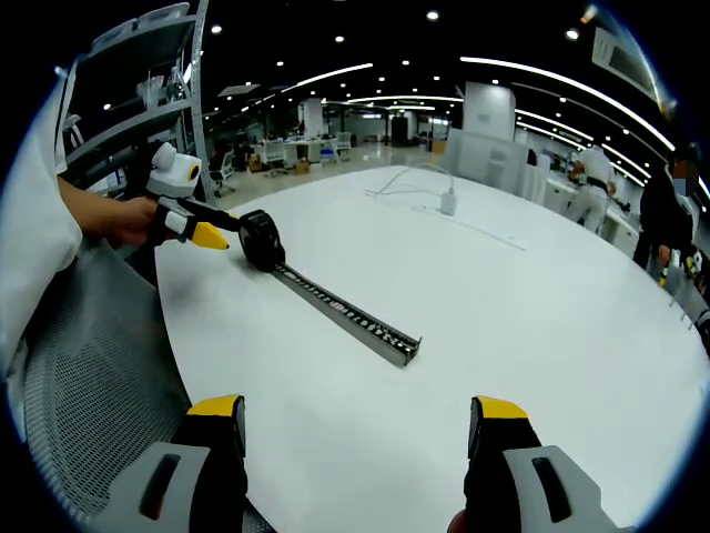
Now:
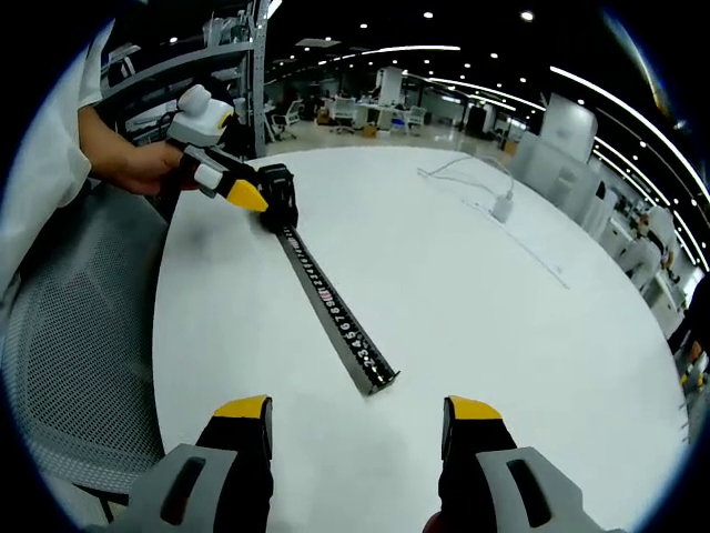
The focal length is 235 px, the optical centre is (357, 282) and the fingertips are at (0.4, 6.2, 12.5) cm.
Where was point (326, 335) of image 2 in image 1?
[351, 336]
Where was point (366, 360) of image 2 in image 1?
[391, 340]
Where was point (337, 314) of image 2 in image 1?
[354, 316]
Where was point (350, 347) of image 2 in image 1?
[374, 336]
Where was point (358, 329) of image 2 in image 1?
[375, 321]
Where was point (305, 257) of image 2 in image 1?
[306, 283]
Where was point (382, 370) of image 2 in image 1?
[406, 342]
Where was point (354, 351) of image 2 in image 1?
[380, 337]
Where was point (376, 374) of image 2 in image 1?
[403, 347]
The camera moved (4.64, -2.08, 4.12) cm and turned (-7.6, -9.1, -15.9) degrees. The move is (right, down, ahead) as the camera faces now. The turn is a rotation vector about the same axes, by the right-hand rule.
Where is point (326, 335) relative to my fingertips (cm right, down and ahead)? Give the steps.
In image 1: (351, 336)
Lens distortion: small
Without the rotation = (351, 336) rotated by (7.6, 9.1, 15.9) degrees = (378, 306)
Shift in x = 378 - 326 = 52 px
Pixels from centre = 378 - 357 = 21 px
Depth = (focal length * move right - pixels from centre * move ahead) / shift = (235 * 4.64 - 21 * 4.12) / 52 = (1090.4 - 86.52) / 52 = 1003.88 / 52 = 19.3 cm
Right of the camera = (x - centre x) * depth / focal length = (326 - 357) * 19.3 / 235 = -2.5 cm
Down from the camera = (y - centre y) * depth / focal length = (335 - 282) * 19.3 / 235 = 4.4 cm
Offset = (right, down, depth) - fingertips = (-2.5, 4.4, 19.3) - (0.4, 6.2, 12.5) = (-2.9, -1.8, 6.8) cm
Between the fingers? no
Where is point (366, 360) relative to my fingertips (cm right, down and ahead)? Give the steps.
In image 1: (391, 340)
Lens distortion: small
Without the rotation = (391, 340) rotated by (7.6, 9.1, 15.9) degrees = (415, 322)
Shift in x = 415 - 366 = 49 px
Pixels from centre = 415 - 357 = 58 px
Depth = (focal length * move right - pixels from centre * move ahead) / shift = (235 * 4.64 - 58 * 4.12) / 49 = (1090.4 - 238.96) / 49 = 851.44 / 49 = 17.4 cm
Right of the camera: about 0.7 cm
Down from the camera: about 6.0 cm
Offset = (right, down, depth) - fingertips = (0.7, 6.0, 17.4) - (0.4, 6.2, 12.5) = (0.3, -0.2, 4.9) cm
Between the fingers? no
